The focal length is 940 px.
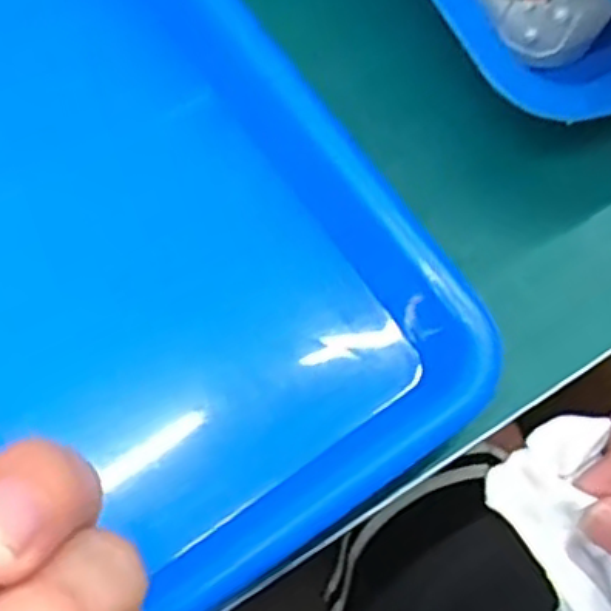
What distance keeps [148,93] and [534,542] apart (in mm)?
228

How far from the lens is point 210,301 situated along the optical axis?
392 millimetres

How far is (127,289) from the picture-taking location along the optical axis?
1.325 ft

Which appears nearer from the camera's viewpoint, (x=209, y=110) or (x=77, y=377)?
(x=209, y=110)

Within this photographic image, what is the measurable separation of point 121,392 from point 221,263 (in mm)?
80

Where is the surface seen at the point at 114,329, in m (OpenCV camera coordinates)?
(-0.084, 0.011, 0.410)

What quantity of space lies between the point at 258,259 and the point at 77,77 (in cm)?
10.5

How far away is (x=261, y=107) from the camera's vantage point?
1.159ft

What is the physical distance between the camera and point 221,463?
1.332ft

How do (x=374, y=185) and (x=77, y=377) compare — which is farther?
(x=77, y=377)

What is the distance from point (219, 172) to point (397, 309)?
0.091 m

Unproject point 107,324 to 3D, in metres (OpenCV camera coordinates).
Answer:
(-0.087, 0.009, 0.411)

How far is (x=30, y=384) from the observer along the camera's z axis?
1.372 ft

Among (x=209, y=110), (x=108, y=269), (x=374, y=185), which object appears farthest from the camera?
(x=108, y=269)

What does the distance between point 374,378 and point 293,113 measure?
102 millimetres

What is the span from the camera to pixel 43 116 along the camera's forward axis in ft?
1.284

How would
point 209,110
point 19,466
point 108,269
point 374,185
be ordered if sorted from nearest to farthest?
1. point 19,466
2. point 374,185
3. point 209,110
4. point 108,269

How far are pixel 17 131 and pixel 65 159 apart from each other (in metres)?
0.023

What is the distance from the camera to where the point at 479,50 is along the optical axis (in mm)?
347

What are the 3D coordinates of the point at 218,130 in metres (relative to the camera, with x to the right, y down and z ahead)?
(-0.034, -0.068, 0.367)

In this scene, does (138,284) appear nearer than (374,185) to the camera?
No

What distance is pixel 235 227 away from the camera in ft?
1.235

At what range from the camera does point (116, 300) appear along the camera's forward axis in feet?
1.333
